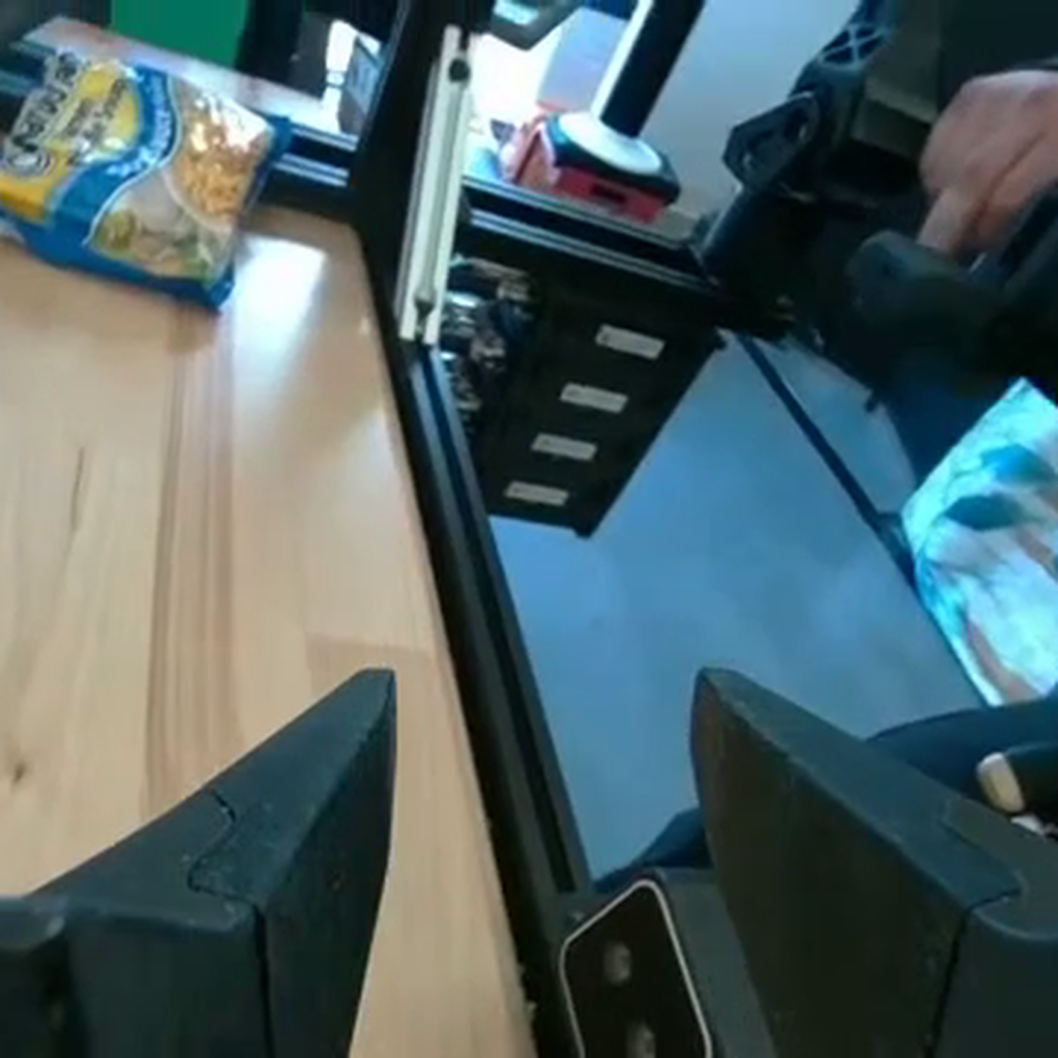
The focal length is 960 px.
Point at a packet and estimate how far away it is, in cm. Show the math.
Position in the image: (121, 177)
Endpoints: (11, 129), (238, 218)
Size in the image = √((238 − 11)² + (218 − 129)²) = 244 px
Physical size ≈ 10.0 cm
Depth = focal length × physical size ÷ size in the image = 960 × 10.0 ÷ 244 = 39.3 cm
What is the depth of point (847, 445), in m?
2.62
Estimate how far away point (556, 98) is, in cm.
289.4
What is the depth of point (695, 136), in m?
2.91
